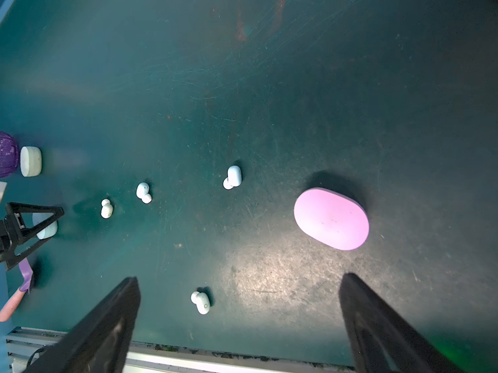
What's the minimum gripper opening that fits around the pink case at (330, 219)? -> 0.041 m.
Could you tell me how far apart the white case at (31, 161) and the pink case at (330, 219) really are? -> 0.569 m.
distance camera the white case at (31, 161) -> 0.459 m.
